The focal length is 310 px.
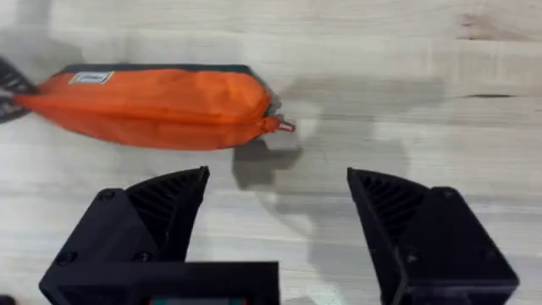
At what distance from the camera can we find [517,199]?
0.350 metres

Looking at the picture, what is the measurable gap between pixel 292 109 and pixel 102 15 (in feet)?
0.774

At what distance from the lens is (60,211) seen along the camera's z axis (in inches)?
14.77

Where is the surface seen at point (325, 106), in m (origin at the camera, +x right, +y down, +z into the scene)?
(0.057, -0.047, 0.347)

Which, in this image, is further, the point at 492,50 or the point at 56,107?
the point at 492,50

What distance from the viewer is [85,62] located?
13.85 inches

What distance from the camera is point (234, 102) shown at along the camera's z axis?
0.297 metres

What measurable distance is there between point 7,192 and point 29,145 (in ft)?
0.219

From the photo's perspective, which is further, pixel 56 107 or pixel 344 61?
pixel 344 61

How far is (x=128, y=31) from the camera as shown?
346mm

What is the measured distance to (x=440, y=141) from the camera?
13.62 inches

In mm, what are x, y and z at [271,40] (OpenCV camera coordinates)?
(-4, -119, 340)

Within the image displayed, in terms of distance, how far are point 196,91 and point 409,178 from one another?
25.1 cm

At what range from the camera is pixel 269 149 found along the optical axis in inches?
14.00

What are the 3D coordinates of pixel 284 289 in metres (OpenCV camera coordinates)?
(0.011, 0.171, 0.374)

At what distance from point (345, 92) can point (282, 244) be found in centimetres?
19.1

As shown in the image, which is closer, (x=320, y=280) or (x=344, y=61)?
(x=344, y=61)

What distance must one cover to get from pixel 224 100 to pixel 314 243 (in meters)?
0.198

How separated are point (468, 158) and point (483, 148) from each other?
20 mm

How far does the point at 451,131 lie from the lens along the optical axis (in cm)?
34.4

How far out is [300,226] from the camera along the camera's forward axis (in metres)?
0.365
